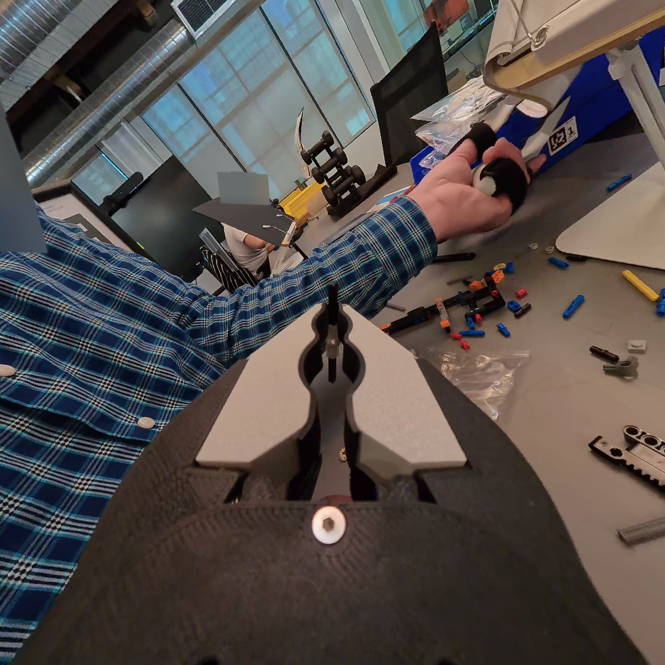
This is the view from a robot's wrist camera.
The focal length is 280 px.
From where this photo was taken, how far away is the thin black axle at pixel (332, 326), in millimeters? About 135 mm from the camera.
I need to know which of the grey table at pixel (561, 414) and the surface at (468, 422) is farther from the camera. I think the grey table at pixel (561, 414).
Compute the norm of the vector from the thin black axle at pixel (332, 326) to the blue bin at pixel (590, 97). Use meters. That's roughly 0.524 m.
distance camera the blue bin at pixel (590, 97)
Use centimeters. 37.4 cm, roughly.
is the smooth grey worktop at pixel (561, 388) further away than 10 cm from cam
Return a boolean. true
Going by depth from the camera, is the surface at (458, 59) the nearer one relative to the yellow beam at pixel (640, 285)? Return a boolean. false
